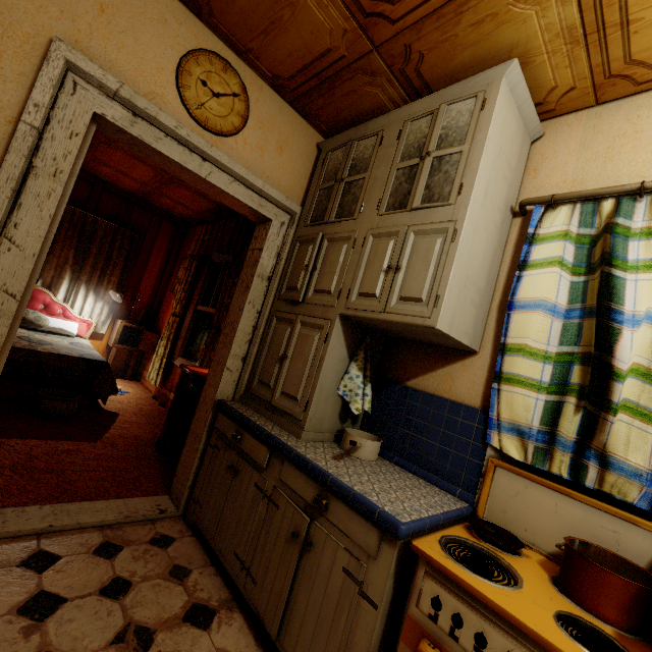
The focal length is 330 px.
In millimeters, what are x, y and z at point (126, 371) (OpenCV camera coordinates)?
(-3444, 784, 5637)

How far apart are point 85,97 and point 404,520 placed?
2345 mm

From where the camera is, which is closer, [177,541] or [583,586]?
[583,586]

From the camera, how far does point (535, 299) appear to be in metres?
1.56

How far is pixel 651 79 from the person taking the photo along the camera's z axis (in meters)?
1.50

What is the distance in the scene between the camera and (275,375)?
2.12 m

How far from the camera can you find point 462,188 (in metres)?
1.52

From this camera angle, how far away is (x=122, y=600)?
145 centimetres

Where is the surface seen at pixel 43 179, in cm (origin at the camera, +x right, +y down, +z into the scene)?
(-131, -68, 151)

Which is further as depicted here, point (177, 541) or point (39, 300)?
point (39, 300)

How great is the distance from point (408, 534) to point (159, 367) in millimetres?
4339

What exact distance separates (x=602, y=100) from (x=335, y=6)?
1.42 m

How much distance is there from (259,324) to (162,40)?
1.69 metres

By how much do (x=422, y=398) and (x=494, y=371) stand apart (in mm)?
417

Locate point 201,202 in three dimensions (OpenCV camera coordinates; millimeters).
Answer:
(-1824, -1809, 4766)

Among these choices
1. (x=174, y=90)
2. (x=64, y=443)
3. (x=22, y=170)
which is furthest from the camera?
(x=64, y=443)

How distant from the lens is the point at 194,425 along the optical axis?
2.33m

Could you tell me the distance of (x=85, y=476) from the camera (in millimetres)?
2303

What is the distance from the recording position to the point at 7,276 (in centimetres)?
148

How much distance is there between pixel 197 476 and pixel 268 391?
30.7 inches

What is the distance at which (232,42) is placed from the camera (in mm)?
1949

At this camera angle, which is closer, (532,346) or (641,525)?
(641,525)

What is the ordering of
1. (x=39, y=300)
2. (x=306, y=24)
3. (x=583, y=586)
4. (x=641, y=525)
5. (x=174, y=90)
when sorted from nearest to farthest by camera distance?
(x=583, y=586) < (x=641, y=525) < (x=306, y=24) < (x=174, y=90) < (x=39, y=300)
